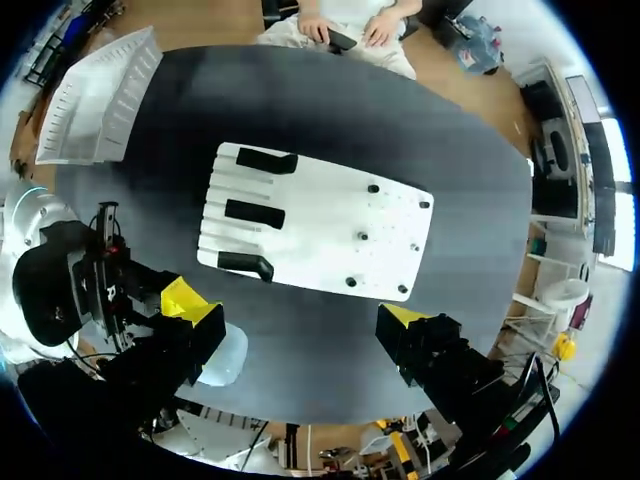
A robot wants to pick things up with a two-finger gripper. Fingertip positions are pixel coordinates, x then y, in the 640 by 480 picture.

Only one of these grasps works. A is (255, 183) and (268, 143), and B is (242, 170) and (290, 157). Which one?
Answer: A

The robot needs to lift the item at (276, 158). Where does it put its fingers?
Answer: [[264, 180], [273, 148]]

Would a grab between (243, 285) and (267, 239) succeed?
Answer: Yes

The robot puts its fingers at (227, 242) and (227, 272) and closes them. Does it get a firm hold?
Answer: Yes

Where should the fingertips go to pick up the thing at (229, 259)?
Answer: [[245, 277], [251, 244]]

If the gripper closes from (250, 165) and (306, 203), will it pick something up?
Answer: No

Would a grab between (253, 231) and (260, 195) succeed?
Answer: Yes

